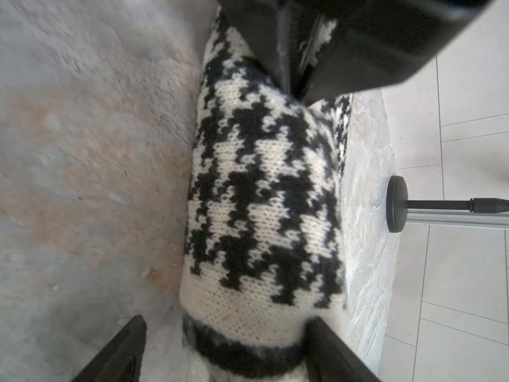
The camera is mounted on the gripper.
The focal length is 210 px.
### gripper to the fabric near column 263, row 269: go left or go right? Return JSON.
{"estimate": "right"}

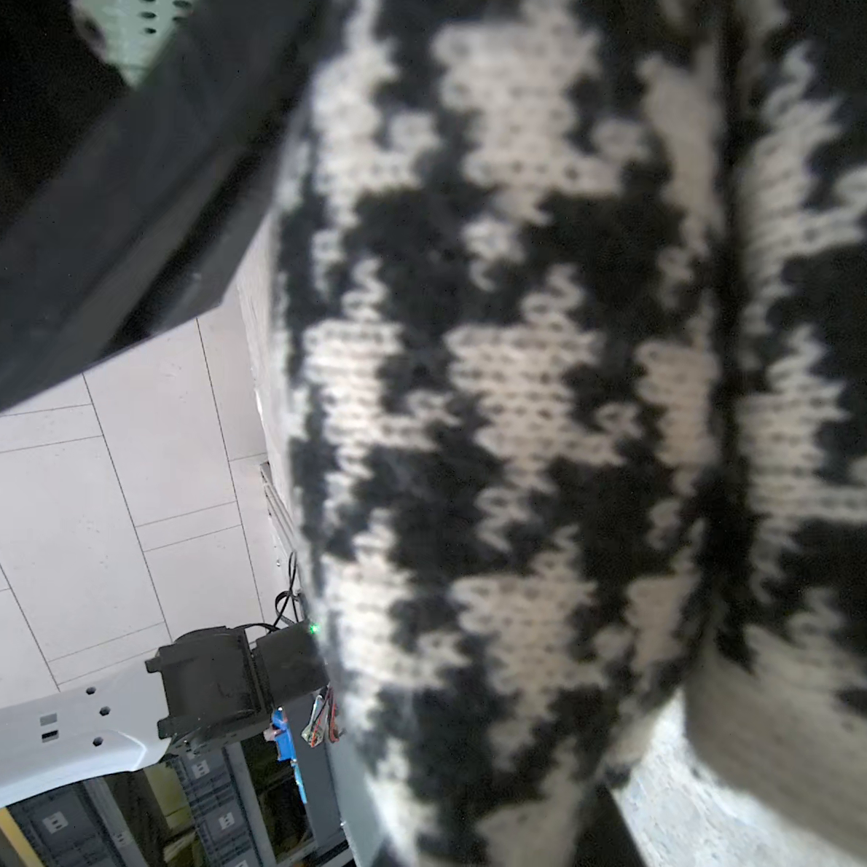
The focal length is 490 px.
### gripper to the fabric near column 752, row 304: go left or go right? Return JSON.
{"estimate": "right"}

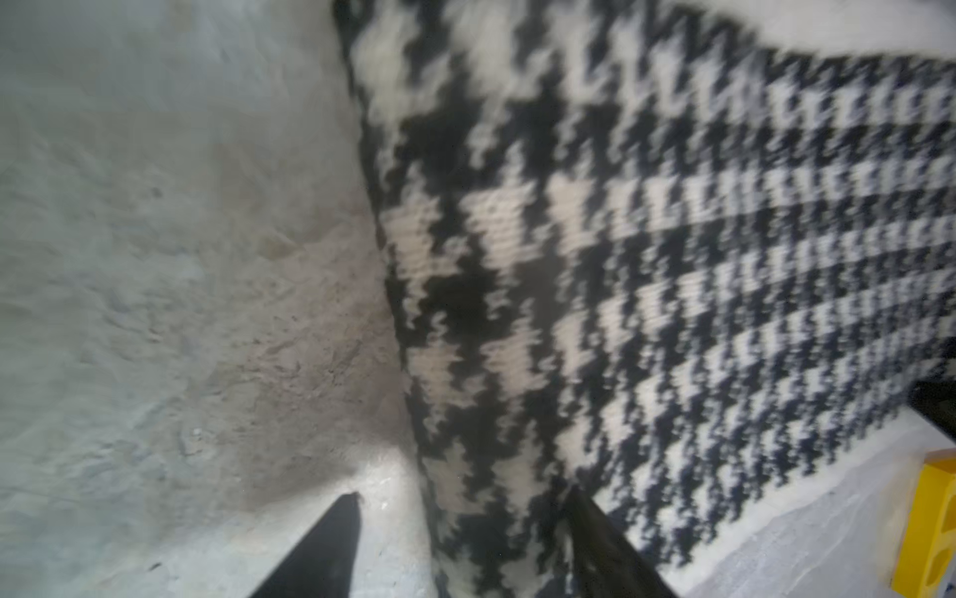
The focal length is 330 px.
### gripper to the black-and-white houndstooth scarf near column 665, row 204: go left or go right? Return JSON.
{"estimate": "right"}

